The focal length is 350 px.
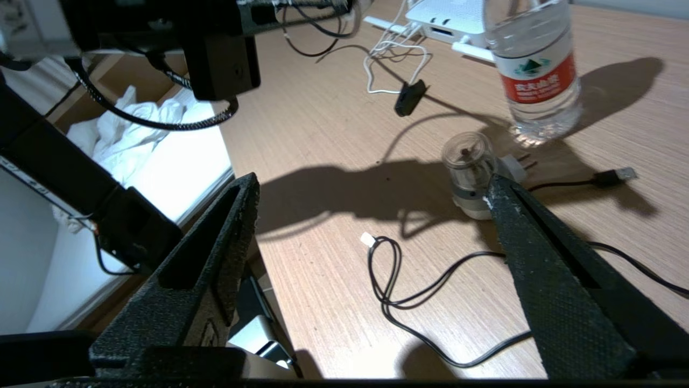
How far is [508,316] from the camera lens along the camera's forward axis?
0.991 feet

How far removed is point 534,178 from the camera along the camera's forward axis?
1.164ft

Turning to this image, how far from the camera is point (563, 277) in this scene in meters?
0.080

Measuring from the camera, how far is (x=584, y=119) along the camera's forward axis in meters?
0.359

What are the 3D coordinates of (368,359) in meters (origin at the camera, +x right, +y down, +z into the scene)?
(0.021, 0.162, 0.350)

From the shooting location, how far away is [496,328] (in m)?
0.301

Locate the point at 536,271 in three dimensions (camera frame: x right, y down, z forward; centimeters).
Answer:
(4.9, 1.9, 9.0)

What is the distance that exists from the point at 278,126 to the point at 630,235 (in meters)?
0.593

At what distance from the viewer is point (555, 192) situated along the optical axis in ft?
1.102

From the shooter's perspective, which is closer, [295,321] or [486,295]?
[486,295]

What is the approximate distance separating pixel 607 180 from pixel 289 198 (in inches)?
16.22

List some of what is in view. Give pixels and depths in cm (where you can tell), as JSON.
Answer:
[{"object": "water bottle", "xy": [533, 70]}, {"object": "white router", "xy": [447, 16], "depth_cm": 52.5}, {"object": "thin white cord", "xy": [367, 66]}]

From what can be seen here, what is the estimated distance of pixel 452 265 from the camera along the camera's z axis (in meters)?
0.351

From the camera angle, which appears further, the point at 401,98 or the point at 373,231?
the point at 401,98

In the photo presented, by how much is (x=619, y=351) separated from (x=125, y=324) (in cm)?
9.3

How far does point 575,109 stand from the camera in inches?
13.35

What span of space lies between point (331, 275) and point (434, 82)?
317mm
